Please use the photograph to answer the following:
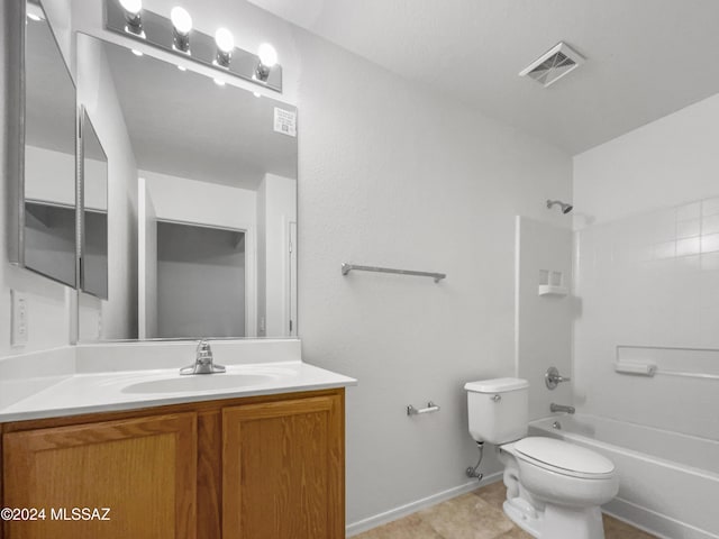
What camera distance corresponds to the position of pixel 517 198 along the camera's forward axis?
7.81 ft

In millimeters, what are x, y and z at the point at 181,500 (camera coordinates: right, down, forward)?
(-433, 561, 826)

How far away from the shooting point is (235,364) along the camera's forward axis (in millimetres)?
1380

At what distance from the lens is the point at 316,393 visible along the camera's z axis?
1.05 metres

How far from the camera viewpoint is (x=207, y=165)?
142cm

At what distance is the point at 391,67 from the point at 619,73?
125 centimetres

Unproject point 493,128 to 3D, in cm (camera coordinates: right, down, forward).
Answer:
(90, -95, 229)

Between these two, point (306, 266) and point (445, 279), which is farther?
point (445, 279)

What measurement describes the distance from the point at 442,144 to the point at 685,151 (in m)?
1.60

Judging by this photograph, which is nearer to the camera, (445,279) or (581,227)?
(445,279)

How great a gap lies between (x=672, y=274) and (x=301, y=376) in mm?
2472

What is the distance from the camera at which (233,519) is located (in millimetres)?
881

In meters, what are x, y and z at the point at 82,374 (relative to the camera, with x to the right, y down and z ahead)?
(-0.92, 0.35, 1.13)

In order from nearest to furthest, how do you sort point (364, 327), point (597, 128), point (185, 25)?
point (185, 25) → point (364, 327) → point (597, 128)

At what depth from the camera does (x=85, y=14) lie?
1.20m

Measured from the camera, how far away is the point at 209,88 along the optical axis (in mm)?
1406

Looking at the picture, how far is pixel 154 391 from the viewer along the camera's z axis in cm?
110

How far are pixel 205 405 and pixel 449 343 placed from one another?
1.45m

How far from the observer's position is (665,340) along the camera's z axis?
2188 mm

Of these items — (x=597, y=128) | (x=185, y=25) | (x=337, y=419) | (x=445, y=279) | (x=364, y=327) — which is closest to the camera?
(x=337, y=419)

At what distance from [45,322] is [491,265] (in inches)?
84.9

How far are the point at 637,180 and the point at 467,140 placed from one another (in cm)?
133
